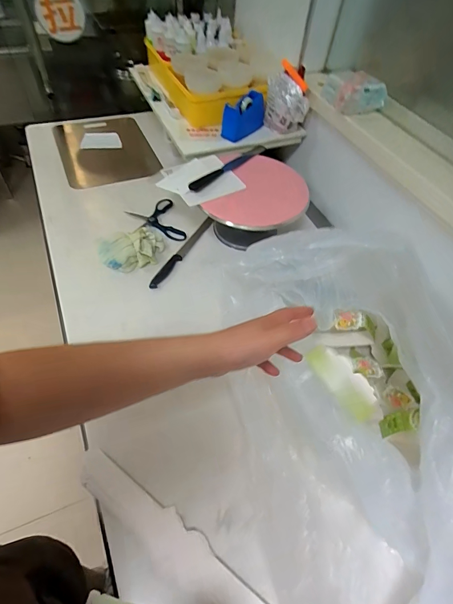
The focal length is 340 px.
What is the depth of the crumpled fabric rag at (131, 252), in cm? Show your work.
Edge pixels: (101, 261), (163, 239)
True size across the view ~ 16.7 cm
Apparent size = sqrt((163 - 101)**2 + (261 - 239)**2) = 66 px
Depth = focal length * true size / apparent size = 340 * 16.7 / 66 = 86.0 cm
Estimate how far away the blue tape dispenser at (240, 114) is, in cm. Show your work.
Edge pixels: (261, 93), (223, 138)
True size across the view ~ 16.6 cm
Apparent size = sqrt((261 - 223)**2 + (138 - 93)**2) = 59 px
Depth = focal length * true size / apparent size = 340 * 16.6 / 59 = 95.7 cm
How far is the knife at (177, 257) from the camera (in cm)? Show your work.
Edge pixels: (212, 219), (149, 288)
True size across the view ~ 24.7 cm
Apparent size = sqrt((212 - 149)**2 + (288 - 219)**2) = 93 px
Depth = focal length * true size / apparent size = 340 * 24.7 / 93 = 90.3 cm
